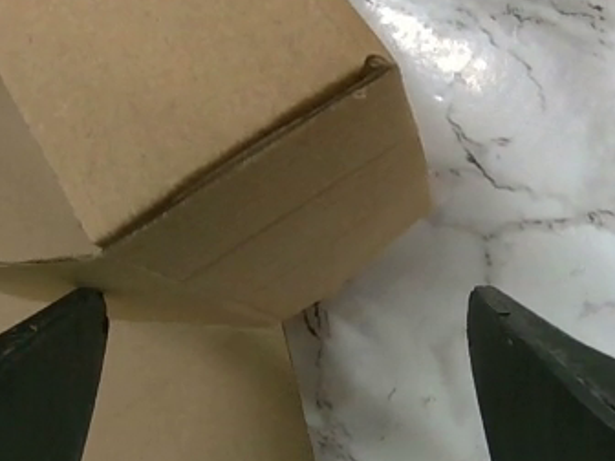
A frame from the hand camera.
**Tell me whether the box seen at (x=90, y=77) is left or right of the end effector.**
Looks like left.

